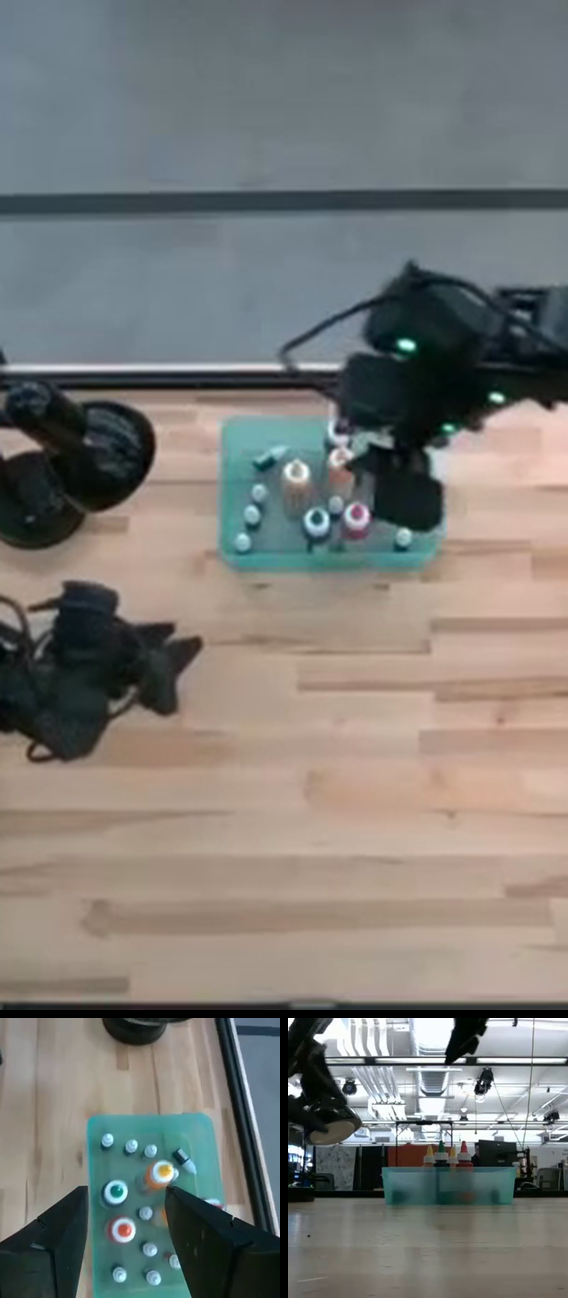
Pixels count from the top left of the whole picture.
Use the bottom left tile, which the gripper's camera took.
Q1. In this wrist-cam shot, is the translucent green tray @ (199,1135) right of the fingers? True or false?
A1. true

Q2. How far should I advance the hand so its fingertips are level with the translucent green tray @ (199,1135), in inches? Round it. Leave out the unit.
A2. 13

